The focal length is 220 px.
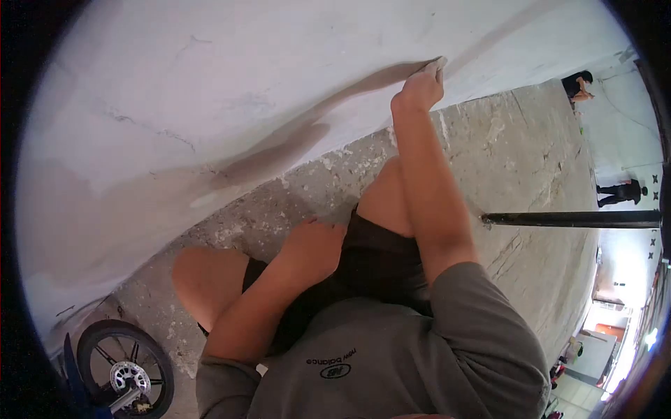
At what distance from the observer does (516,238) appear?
102.2 cm

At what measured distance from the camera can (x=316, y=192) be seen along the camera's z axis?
2.388ft

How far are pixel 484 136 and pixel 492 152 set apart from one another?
10.4cm

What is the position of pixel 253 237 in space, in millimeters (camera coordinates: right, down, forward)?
(-310, 84, 668)

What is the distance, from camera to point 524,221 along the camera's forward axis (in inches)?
31.09

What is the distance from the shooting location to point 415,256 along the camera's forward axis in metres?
0.351

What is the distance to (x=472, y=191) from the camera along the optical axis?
0.919 metres

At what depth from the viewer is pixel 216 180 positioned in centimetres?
37.1

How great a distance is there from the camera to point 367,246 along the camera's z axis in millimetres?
403

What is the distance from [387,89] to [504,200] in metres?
1.045

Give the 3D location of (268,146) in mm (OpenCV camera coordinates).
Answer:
(-150, -126, 382)

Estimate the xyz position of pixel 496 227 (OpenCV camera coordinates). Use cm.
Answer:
(81.2, 8.4, 96.3)

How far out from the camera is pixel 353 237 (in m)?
0.429

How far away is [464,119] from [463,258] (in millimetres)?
953

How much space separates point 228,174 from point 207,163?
112 millimetres

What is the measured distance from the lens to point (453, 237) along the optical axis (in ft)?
0.872

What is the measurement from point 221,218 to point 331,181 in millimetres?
404
